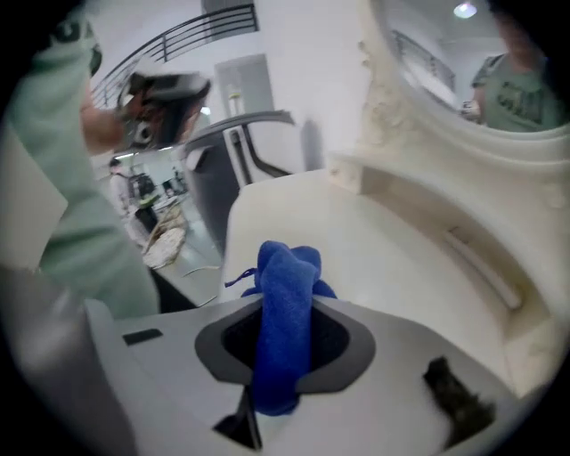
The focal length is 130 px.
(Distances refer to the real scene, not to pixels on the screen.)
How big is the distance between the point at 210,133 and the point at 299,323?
716 millimetres

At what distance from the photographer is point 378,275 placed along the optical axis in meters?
0.145

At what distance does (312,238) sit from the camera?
22.0cm

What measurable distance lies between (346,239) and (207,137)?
0.676 meters

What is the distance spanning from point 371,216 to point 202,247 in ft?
6.096

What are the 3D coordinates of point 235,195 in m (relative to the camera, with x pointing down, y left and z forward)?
(-0.166, 0.259, 0.653)

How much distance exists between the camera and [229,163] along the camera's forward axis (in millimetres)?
562

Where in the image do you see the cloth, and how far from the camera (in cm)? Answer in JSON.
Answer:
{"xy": [286, 286], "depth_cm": 8.8}

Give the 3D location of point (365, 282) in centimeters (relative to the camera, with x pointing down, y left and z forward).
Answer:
(6.6, -9.6, 14.3)

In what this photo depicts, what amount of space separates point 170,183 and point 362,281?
14.054ft

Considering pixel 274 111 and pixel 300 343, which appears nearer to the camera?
pixel 300 343

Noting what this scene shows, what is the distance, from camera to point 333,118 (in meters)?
0.496

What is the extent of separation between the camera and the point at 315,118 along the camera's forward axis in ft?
2.140

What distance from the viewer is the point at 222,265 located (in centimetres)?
126.8

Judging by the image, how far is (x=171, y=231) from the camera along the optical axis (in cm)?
92.6

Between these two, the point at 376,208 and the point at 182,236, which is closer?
the point at 376,208

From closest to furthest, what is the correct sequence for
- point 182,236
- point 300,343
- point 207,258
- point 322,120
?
point 300,343, point 322,120, point 182,236, point 207,258

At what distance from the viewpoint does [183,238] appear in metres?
0.844
